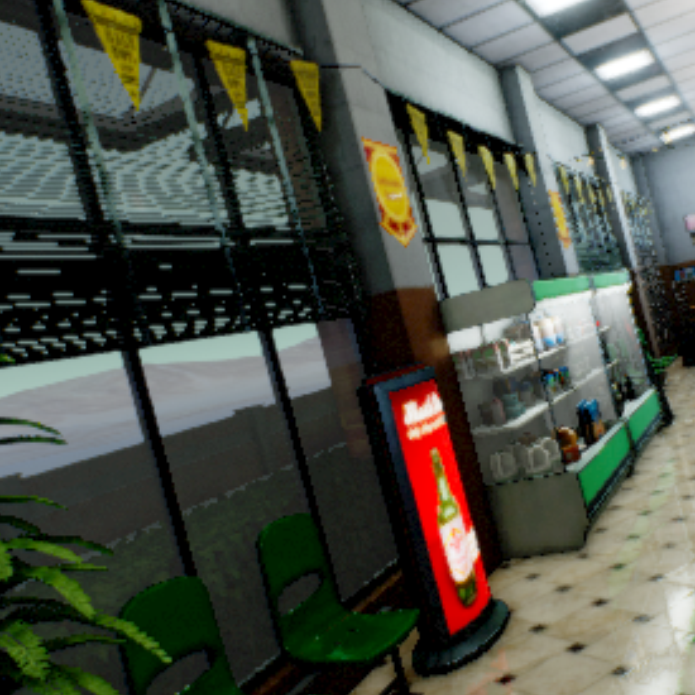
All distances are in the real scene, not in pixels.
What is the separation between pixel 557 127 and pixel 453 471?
9.32 metres

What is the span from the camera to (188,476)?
16.1 metres

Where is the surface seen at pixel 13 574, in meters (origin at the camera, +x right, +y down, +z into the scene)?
(-0.83, 0.58, 2.16)

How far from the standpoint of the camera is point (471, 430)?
6556mm

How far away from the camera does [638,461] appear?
27.8 feet

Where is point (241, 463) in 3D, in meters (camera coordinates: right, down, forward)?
(-2.13, 2.47, 17.53)

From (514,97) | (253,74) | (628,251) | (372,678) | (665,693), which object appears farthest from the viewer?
(628,251)

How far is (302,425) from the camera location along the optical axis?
64.8 ft

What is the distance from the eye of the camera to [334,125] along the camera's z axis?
5793 mm

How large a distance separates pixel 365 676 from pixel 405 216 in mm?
3254

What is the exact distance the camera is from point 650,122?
15667 mm

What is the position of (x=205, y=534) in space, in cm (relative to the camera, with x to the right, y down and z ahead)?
(-74, 102, 452)

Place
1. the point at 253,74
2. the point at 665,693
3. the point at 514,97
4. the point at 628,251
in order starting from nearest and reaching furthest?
the point at 665,693
the point at 253,74
the point at 514,97
the point at 628,251

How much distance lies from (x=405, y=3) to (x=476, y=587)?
5577 millimetres

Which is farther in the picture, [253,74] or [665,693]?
[253,74]

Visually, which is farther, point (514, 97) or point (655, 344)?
point (655, 344)

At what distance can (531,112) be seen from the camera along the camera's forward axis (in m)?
10.4

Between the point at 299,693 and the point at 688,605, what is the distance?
2.30 metres

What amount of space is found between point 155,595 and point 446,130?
5258mm

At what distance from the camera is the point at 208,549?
424cm

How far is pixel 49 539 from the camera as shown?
98.0 inches

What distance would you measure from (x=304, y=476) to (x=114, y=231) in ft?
6.19

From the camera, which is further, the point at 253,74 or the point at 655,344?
the point at 655,344
